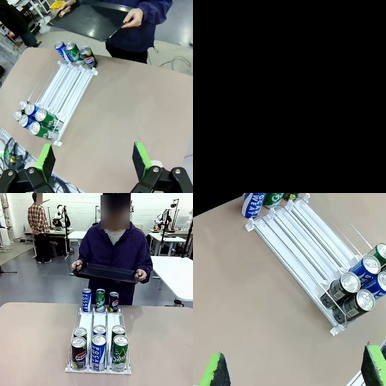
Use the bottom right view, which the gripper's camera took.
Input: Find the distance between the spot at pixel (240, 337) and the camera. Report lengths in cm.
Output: 55.3
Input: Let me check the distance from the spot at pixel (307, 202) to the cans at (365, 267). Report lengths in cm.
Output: 32.9
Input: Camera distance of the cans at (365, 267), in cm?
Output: 56.7
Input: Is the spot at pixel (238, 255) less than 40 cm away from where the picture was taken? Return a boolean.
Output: false
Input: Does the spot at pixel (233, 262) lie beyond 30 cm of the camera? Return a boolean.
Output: true
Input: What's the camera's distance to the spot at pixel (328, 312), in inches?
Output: 25.2
